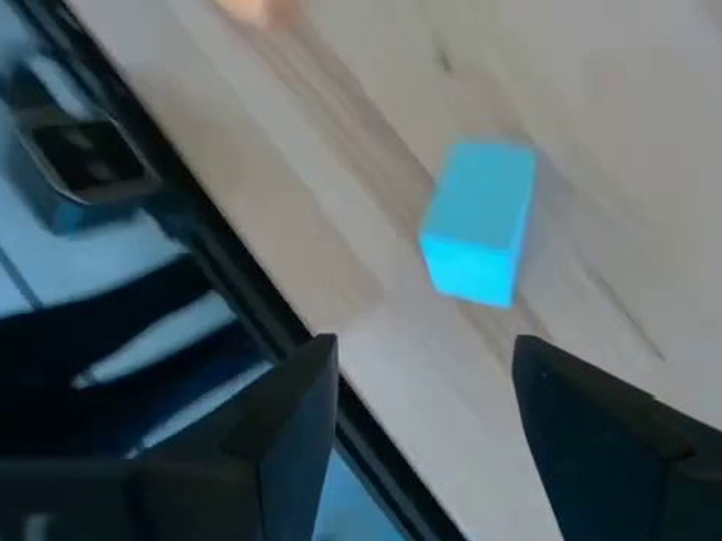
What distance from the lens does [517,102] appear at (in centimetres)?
16.2

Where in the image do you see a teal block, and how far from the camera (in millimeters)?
(480, 222), 149 millimeters

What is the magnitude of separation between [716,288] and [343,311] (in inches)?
5.58

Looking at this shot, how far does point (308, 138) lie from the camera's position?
20.4 cm

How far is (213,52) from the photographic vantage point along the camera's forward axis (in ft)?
0.699

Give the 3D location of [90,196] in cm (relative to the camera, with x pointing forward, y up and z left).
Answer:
(20.2, 3.0, 11.0)

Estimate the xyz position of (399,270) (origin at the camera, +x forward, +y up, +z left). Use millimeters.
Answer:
(203, 0, -16)

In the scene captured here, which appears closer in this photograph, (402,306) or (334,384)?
(334,384)

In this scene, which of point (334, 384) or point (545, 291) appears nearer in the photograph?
point (334, 384)

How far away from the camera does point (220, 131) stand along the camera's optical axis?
0.736ft

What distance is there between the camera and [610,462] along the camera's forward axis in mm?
67

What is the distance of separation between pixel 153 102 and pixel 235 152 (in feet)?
0.174

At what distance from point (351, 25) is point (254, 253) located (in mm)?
112

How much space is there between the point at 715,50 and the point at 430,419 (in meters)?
0.170

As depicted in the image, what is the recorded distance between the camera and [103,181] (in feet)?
0.693

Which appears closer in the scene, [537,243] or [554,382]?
[554,382]

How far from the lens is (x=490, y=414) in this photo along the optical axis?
0.672ft

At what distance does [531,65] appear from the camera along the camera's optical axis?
0.156m
